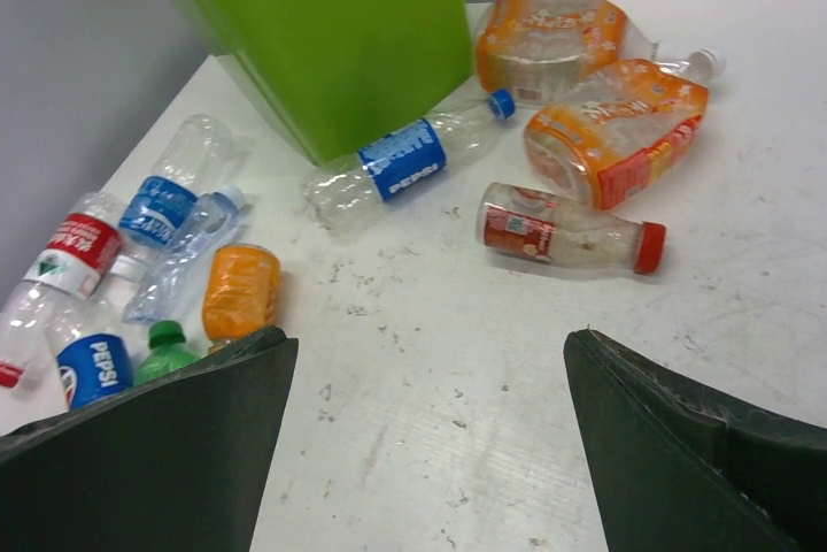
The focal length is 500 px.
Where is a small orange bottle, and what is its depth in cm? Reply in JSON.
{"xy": [239, 311], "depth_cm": 44.4}
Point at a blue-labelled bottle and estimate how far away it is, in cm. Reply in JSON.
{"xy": [188, 169], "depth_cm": 57.8}
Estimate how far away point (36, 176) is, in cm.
64.3
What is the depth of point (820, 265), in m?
0.375
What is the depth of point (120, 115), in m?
0.726
